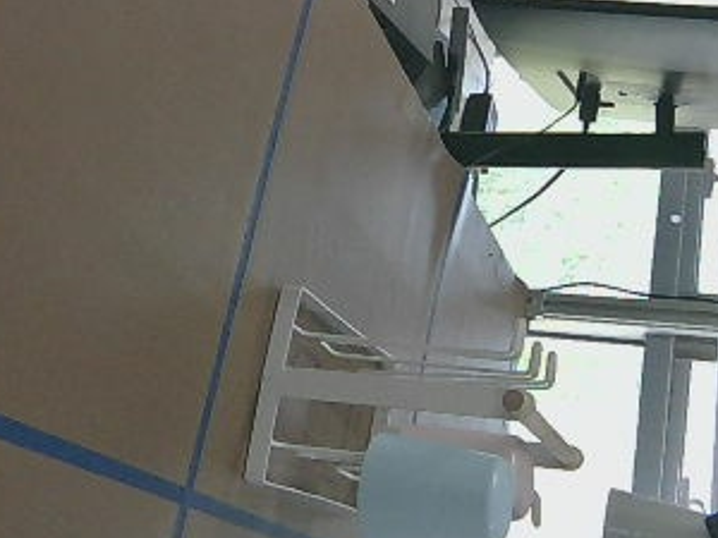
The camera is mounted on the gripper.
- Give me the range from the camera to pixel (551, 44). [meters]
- The depth is 1.082 m.
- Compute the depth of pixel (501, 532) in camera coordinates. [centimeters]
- Roughly 69.3 cm from the viewpoint.
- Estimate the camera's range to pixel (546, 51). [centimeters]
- 111.3 cm, roughly.
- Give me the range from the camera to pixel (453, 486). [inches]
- I'd estimate 26.6 in.
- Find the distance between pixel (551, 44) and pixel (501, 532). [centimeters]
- I get 55.6 cm.
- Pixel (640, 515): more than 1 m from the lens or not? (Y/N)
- N.
